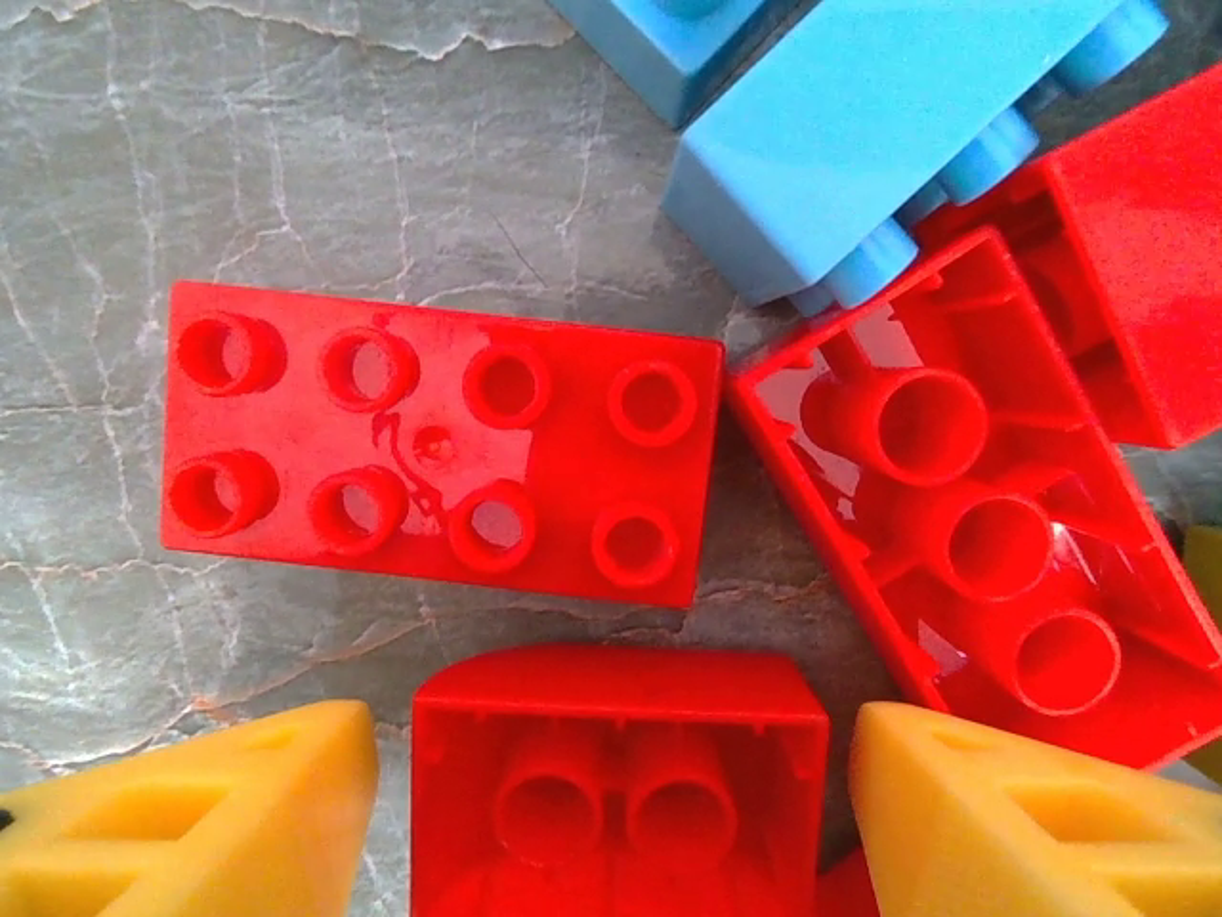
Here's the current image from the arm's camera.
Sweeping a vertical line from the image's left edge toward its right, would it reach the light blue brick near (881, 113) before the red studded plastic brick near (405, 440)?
no

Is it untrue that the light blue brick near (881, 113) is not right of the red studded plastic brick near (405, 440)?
yes

